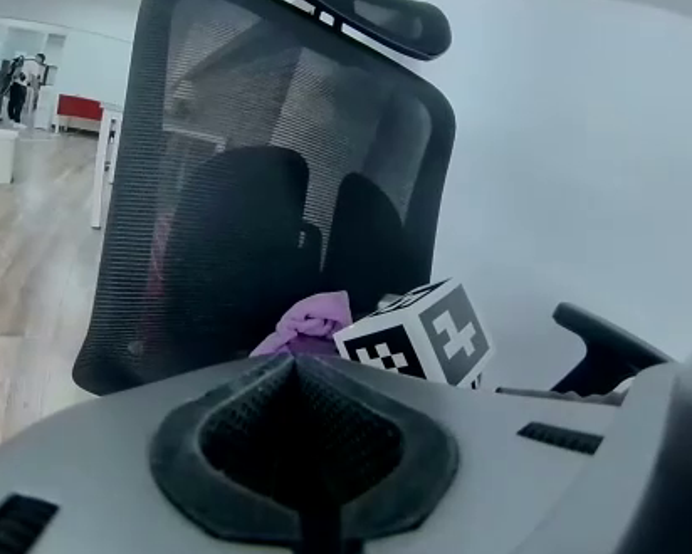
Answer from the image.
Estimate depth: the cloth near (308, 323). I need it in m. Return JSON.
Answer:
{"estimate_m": 0.270}
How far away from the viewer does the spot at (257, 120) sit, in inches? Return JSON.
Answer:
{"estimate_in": 9.1}
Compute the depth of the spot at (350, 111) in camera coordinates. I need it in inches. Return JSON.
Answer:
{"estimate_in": 12.1}
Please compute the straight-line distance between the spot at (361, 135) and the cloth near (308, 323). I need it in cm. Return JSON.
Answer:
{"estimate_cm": 26.3}
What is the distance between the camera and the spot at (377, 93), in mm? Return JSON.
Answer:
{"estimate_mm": 334}
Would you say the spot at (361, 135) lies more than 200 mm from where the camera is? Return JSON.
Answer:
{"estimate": true}
